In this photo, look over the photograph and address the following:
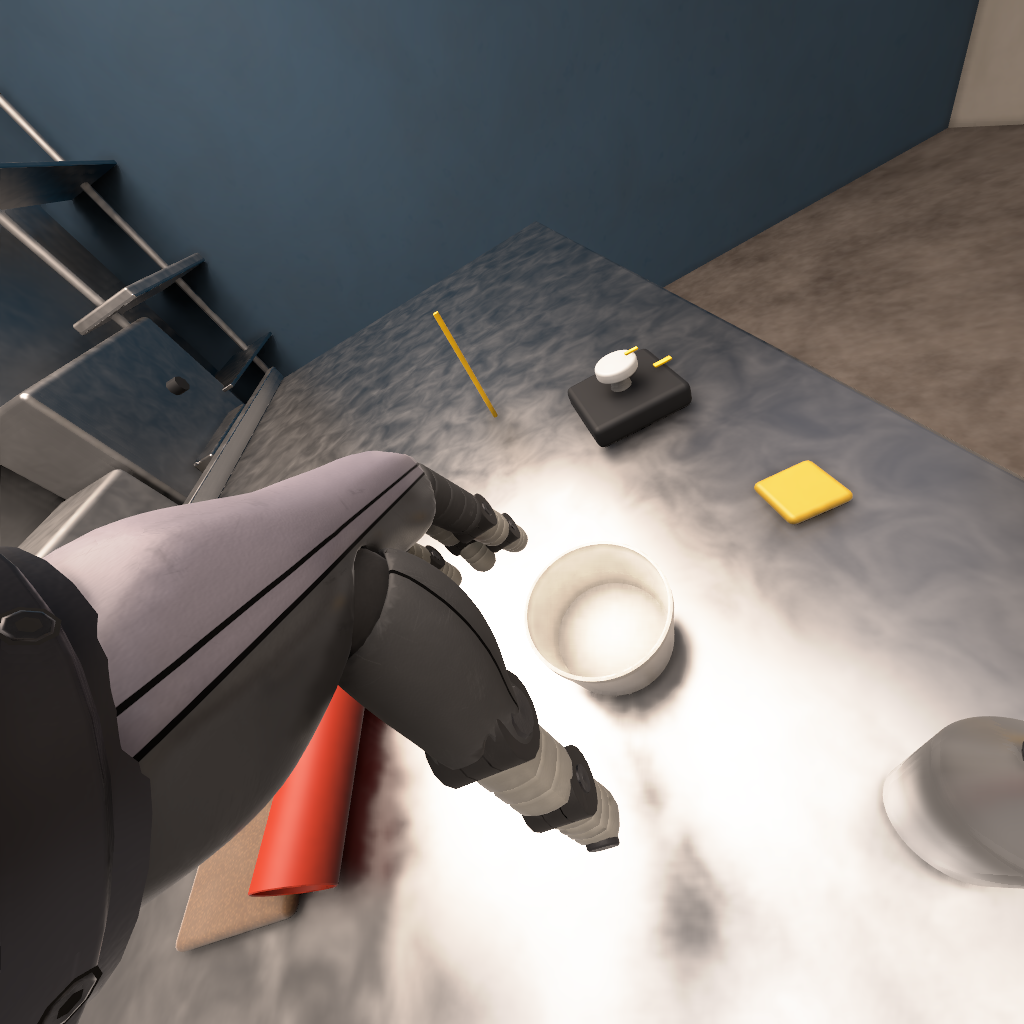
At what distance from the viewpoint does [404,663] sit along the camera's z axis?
7.3 centimetres

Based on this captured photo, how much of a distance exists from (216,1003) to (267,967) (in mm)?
46

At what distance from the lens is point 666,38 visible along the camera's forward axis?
1.775m

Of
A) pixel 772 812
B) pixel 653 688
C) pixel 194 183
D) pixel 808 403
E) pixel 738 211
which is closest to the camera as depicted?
pixel 772 812

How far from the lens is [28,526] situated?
1188 millimetres

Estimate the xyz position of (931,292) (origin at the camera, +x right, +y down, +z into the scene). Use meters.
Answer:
(1.636, -0.856, 1.547)

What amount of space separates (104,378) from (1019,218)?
342.2cm

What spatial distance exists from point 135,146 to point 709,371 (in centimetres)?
258.3

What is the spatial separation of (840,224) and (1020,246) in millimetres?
802

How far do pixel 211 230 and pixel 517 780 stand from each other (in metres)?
2.708

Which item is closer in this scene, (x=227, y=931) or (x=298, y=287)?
(x=227, y=931)

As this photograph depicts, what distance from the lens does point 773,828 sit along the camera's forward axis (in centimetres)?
22.7

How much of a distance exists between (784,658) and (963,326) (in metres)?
1.940

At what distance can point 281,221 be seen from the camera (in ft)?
6.327

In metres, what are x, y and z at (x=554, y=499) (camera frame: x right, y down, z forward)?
(0.050, -0.015, 0.470)

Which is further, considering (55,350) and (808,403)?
(55,350)

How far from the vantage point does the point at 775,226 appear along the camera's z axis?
2.361 metres

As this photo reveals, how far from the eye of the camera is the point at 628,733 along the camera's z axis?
11.33 inches

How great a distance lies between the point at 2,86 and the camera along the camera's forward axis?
1514mm

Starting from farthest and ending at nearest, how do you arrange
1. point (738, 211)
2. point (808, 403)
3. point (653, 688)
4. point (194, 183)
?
1. point (738, 211)
2. point (194, 183)
3. point (808, 403)
4. point (653, 688)

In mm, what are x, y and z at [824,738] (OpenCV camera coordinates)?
(190, 138, 241)

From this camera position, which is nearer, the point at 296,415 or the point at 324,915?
the point at 324,915

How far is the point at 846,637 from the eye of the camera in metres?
0.268
